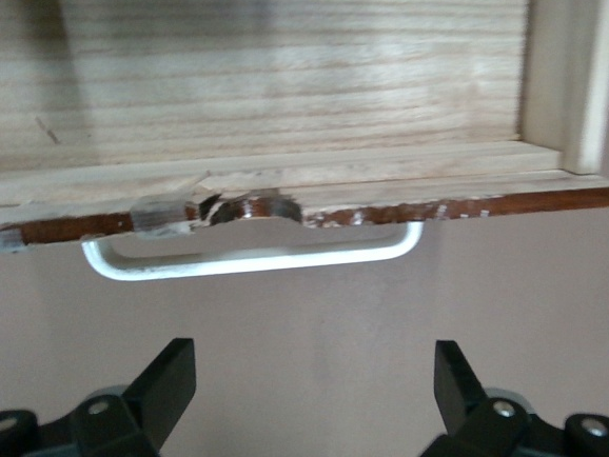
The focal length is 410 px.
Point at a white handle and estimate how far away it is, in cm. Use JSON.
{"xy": [111, 264], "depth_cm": 19.4}
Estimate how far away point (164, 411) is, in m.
0.12
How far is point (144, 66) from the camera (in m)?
0.20
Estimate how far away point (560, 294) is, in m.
0.41
